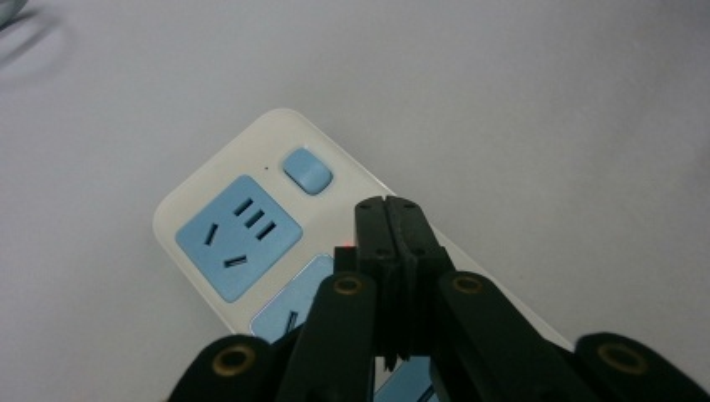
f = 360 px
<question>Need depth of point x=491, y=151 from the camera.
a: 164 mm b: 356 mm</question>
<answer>a</answer>
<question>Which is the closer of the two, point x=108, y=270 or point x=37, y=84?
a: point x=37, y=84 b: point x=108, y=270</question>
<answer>b</answer>
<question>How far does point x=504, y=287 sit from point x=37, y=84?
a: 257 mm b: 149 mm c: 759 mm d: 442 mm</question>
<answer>a</answer>
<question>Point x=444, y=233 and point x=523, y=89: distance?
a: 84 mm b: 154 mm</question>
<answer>a</answer>
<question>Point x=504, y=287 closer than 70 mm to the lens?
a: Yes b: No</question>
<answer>b</answer>
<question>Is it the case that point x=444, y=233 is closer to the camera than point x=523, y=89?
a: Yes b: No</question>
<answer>a</answer>
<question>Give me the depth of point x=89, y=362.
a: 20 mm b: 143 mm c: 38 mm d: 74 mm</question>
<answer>b</answer>
